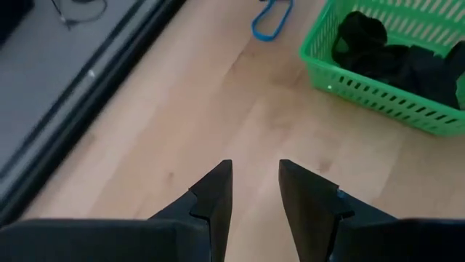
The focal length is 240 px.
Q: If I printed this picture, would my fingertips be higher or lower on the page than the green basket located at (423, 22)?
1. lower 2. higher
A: 1
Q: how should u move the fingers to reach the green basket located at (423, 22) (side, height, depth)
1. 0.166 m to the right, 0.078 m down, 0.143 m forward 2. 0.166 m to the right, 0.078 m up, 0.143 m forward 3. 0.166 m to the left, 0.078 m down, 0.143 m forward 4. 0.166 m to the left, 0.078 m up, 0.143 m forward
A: 2
